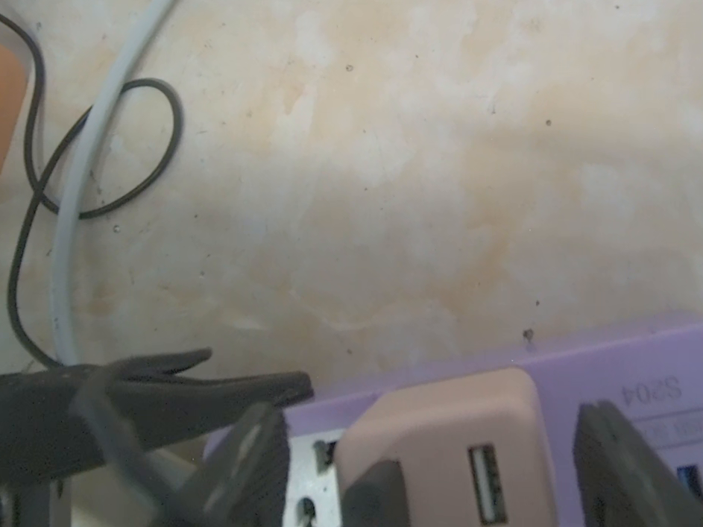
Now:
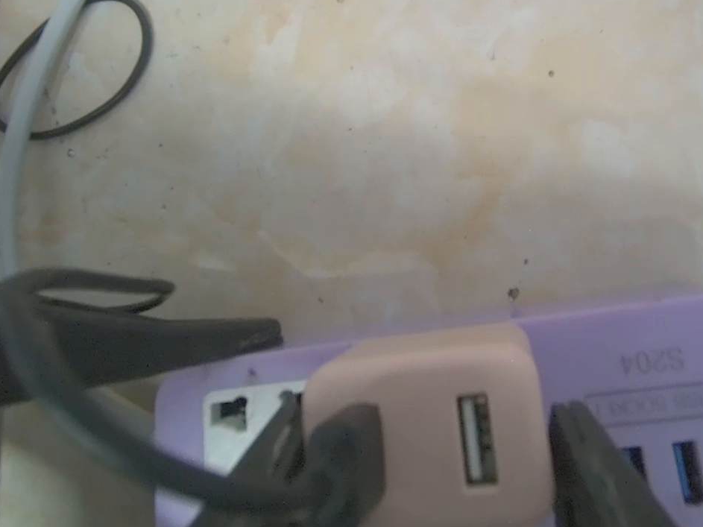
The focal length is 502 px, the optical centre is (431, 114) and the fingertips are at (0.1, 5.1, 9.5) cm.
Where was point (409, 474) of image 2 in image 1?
[435, 520]
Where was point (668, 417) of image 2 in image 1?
[670, 444]
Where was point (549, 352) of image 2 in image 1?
[555, 390]
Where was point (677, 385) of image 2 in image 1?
[676, 412]
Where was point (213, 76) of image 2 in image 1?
[239, 148]
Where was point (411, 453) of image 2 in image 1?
[436, 501]
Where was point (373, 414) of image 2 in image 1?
[396, 469]
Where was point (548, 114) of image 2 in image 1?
[548, 161]
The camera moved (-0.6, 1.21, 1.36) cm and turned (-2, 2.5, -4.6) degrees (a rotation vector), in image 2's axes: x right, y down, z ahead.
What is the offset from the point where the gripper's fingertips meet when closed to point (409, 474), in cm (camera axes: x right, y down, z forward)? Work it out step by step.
In image 1: (435, 520)
Lens distortion: small, but non-square pixels can throw off triangulation
Depth by eye ~ 8.0 cm
Right of the camera ~ -0.3 cm
Down from the camera ~ 5.4 cm
Offset = (right, down, depth) - fingertips = (-0.3, 5.4, 8.0) - (0.1, 5.1, 9.5) = (-0.4, 0.3, -1.5) cm
Would the fingertips close on that exact spot? yes
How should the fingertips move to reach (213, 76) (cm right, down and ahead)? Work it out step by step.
In image 1: (239, 148)
Lens distortion: small, but non-square pixels can throw off triangulation
Depth by eye ~ 18.0 cm
Right of the camera = (x - centre x) * depth / focal length = (213 - 431) * 18.0 / 502 = -7.8 cm
Down from the camera = (y - centre y) * depth / focal length = (76 - 114) * 18.0 / 502 = -1.4 cm
Offset = (right, down, depth) - fingertips = (-7.8, -1.4, 18.0) - (0.1, 5.1, 9.5) = (-7.9, -6.5, 8.5) cm
Would the fingertips close on that exact spot? no
